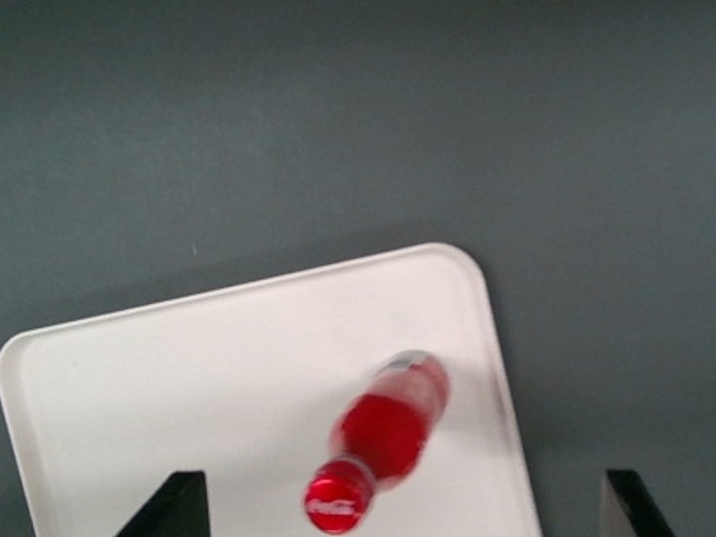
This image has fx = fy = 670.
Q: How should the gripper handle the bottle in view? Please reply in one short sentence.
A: Grasp it gently around the middle of its body so that it is neither crushed nor allowed to roll.
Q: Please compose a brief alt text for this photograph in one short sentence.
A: A small bottle with a red cap lies on a pale tray atop a dark grey surface.
Q: Please estimate how far the spot at pixel column 676, row 0 lies from the tray near column 174, row 393. Give it in centimeters.
A: About 41.7 centimetres apart.
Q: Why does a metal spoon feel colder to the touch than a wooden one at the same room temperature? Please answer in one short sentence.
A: Metal conducts heat away from the skin faster than wood does.
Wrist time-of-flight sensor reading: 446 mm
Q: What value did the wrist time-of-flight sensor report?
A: It reported 446 mm.
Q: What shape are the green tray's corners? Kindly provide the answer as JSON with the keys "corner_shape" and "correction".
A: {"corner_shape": "rounded", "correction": "The tray is white or off-white, not green."}
